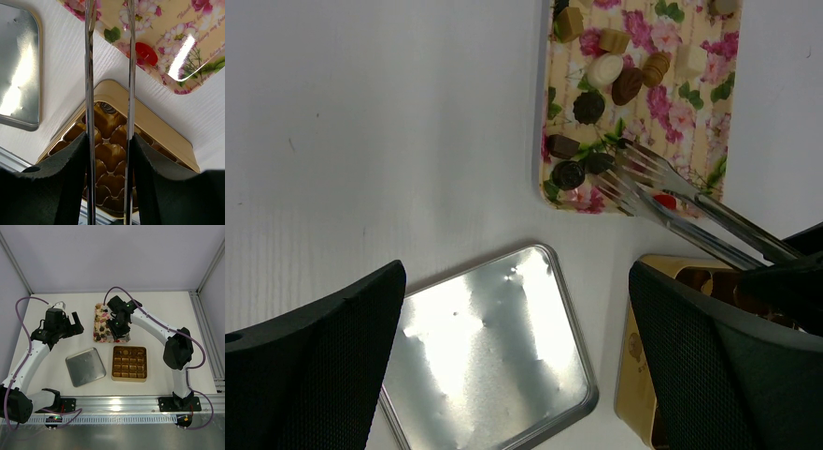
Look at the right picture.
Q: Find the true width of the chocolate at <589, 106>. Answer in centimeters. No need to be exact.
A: 3 cm
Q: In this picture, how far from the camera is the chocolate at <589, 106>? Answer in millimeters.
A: 336 mm
